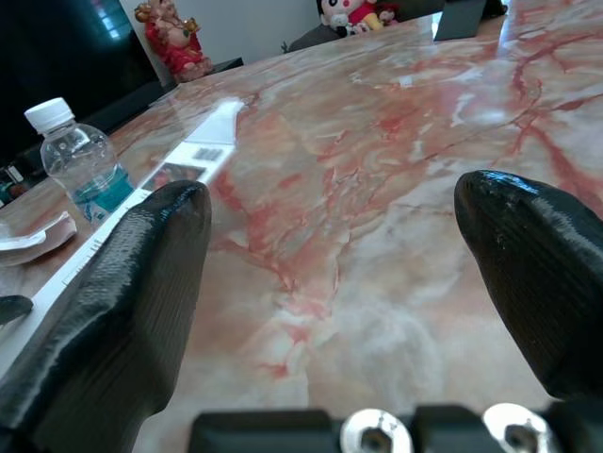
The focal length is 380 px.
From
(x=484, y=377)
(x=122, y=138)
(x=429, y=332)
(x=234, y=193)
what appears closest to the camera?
(x=484, y=377)

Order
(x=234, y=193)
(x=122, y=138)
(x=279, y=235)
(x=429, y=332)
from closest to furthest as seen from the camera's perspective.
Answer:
(x=429, y=332) < (x=279, y=235) < (x=234, y=193) < (x=122, y=138)

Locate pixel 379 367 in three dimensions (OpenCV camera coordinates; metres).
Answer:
(0.037, 0.068, 0.179)

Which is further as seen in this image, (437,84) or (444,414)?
(437,84)

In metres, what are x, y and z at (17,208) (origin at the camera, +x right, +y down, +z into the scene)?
(-0.421, -0.021, 0.574)

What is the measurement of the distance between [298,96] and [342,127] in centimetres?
18.2

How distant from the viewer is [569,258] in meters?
0.062

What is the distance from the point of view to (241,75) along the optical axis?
0.845 metres

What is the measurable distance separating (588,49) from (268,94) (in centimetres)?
43.2

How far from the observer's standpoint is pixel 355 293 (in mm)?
221

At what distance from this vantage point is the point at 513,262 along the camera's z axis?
7.6cm

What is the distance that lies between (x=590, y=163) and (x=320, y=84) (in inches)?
16.32

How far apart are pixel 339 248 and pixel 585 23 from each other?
455 mm

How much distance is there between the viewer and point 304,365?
193mm

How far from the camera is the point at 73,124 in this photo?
0.991 feet

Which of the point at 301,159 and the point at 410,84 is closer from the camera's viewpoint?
the point at 301,159

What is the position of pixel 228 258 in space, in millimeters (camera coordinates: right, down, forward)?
(-53, 27, 289)

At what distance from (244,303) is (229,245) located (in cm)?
7.0

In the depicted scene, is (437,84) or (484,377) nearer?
(484,377)

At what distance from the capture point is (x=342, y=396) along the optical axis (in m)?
0.173

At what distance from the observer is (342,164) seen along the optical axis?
354mm

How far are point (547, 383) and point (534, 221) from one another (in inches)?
1.18

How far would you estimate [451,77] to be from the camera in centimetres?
45.0
